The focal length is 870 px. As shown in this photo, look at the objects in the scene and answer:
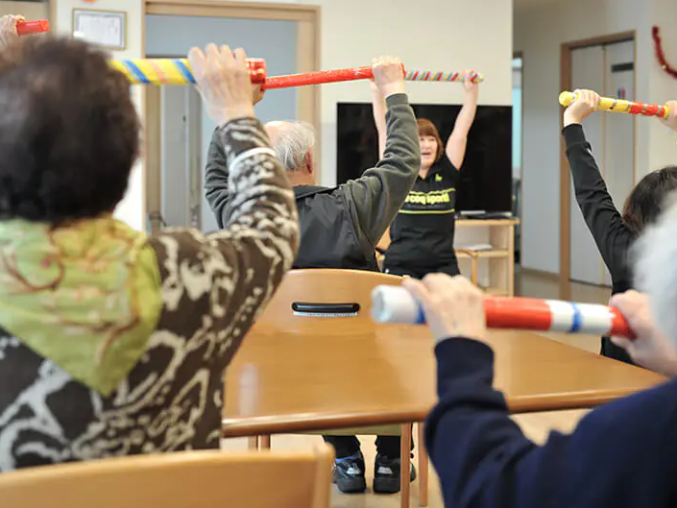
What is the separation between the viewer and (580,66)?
816cm

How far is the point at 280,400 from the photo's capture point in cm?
132

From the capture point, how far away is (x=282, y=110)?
8074 millimetres

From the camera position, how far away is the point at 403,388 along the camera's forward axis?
1402 millimetres

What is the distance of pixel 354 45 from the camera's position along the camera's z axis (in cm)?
615

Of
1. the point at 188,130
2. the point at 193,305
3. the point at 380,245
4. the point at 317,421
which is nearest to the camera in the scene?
the point at 193,305

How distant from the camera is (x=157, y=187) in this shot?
849cm

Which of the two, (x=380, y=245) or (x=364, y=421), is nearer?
(x=364, y=421)

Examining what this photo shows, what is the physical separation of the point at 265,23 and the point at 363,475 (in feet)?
18.8

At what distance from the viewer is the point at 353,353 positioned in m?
1.65

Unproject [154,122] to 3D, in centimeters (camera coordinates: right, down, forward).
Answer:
(-177, -126, 834)

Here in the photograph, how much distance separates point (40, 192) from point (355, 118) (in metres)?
5.25

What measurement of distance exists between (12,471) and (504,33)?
605cm

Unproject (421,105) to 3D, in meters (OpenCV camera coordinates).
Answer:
(0.59, -1.06, 6.21)

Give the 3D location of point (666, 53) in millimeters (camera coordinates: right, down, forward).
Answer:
(2690, -1644, 7102)

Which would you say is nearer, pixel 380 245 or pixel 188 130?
pixel 380 245

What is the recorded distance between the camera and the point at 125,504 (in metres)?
0.83

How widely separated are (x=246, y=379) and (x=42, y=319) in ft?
1.90

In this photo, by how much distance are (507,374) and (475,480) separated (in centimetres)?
62

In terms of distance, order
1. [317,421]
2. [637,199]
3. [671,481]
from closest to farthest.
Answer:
1. [671,481]
2. [317,421]
3. [637,199]

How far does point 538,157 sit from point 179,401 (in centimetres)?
819

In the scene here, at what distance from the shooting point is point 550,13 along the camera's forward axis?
8411mm

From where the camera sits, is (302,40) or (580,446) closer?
(580,446)
